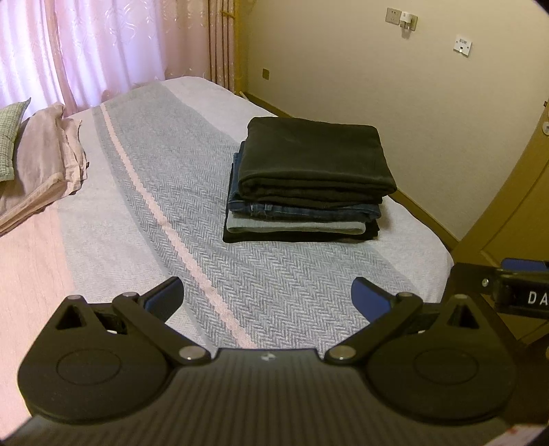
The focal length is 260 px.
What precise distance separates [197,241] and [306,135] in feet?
1.098

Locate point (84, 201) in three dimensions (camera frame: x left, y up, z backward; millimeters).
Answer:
(542, 64, -613)

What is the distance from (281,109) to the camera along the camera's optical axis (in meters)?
2.046

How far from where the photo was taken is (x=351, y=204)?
0.492m

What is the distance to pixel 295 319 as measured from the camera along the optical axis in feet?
1.447

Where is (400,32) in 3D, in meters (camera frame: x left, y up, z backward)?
(-0.681, 0.993, -0.928)

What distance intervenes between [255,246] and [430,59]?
1243mm

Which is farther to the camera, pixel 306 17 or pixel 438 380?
pixel 306 17

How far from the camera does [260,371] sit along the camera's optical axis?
0.056 metres

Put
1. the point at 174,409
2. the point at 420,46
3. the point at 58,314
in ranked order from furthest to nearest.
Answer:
the point at 420,46
the point at 58,314
the point at 174,409

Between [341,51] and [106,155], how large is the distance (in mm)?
1424

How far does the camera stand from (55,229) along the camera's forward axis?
0.541 m

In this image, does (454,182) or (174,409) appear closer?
(174,409)

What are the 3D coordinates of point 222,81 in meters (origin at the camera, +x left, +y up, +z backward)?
(0.385, 1.172, -1.873)

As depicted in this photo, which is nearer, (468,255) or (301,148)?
(301,148)

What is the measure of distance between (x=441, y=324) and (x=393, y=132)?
153.4cm

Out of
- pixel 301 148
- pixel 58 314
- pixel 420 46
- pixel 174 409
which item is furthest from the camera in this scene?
pixel 420 46

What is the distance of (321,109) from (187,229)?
1509 millimetres

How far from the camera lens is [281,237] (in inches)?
21.87

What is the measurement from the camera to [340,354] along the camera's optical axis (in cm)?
6.2

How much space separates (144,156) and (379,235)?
2.365 feet

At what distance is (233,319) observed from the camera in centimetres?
44.9

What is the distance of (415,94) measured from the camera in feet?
3.553
